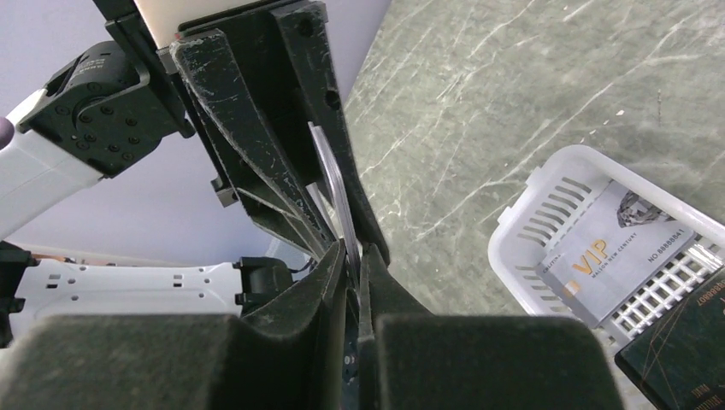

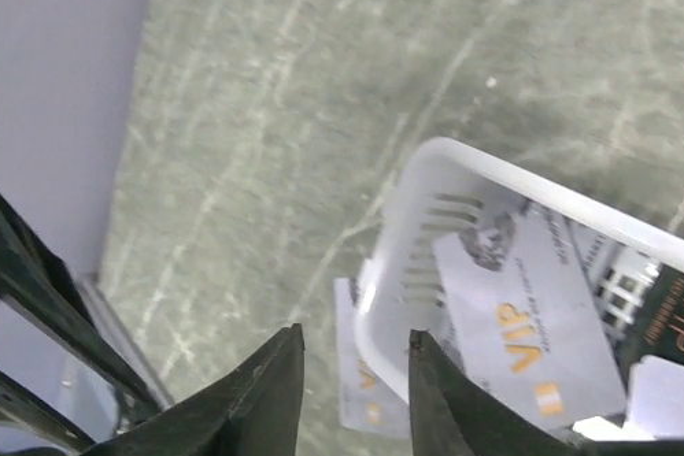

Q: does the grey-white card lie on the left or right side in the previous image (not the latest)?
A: right
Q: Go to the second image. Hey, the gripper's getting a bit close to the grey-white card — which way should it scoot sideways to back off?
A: left
